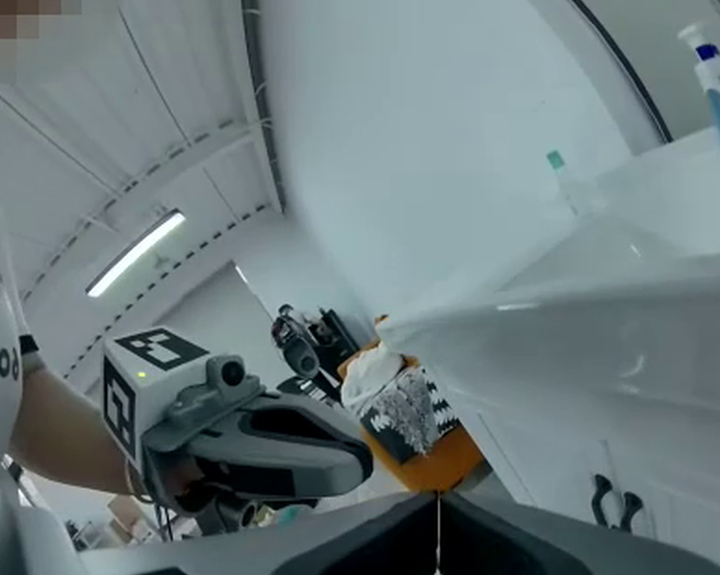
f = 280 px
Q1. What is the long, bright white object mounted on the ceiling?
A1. A light fixture.

Q2. The orange basket at (438, 470) — depth? (in millimeters) Return JSON.
A2. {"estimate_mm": 726}

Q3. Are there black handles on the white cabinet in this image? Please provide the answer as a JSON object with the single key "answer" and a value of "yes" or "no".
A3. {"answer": "yes"}

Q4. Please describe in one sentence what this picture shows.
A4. The picture shows a tilted view of a white-walled room in which a person's arm extends to a grey hand-held device bearing black-and-white markers, beside a glossy white surface and an orange container filled with fabrics.

